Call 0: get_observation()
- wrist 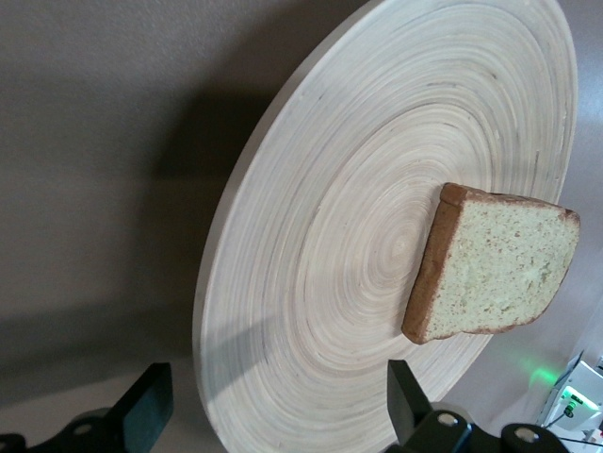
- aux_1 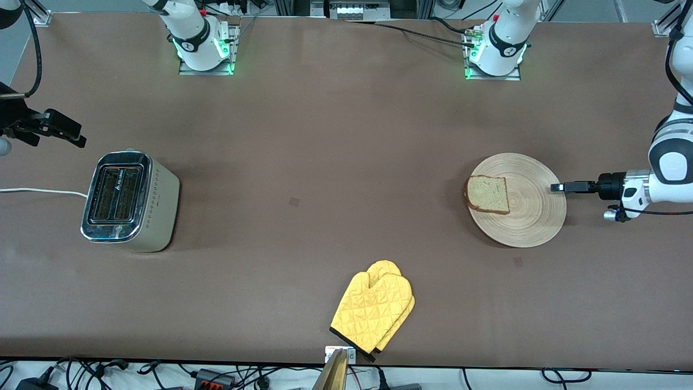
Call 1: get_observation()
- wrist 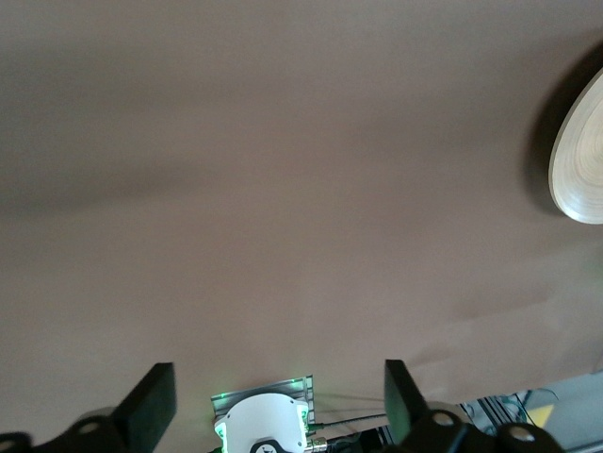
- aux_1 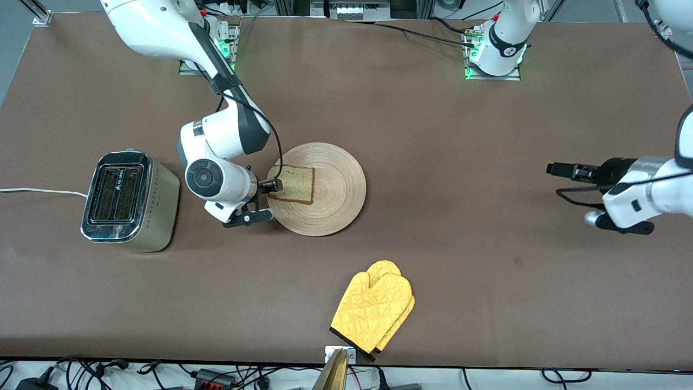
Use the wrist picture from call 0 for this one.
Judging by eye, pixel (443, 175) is 238 mm from the camera.
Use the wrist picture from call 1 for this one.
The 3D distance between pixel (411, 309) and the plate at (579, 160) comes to 351 mm.
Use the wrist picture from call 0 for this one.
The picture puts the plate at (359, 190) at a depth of 193 mm.
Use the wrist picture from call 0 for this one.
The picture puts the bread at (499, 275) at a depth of 271 mm.
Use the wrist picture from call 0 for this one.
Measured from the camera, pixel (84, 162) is 122 mm away.
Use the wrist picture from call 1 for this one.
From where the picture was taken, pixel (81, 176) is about 417 mm away.
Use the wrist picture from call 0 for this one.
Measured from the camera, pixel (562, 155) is 281 mm away.
